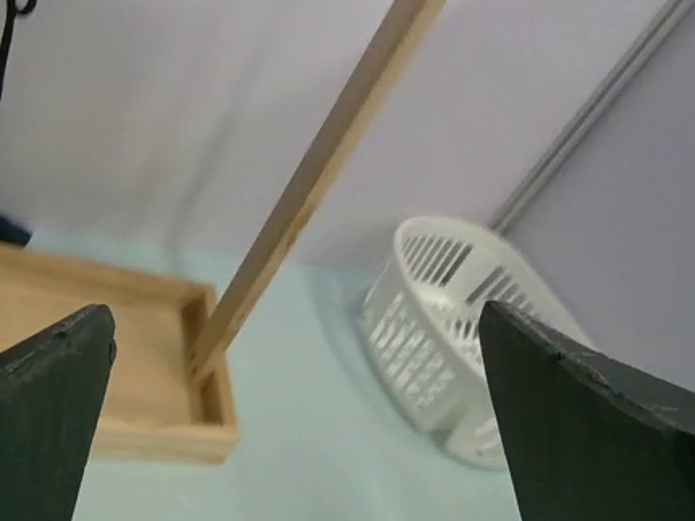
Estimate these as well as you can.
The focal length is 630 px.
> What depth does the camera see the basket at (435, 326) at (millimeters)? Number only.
836
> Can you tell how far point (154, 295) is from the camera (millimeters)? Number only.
802
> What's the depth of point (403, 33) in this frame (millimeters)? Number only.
501
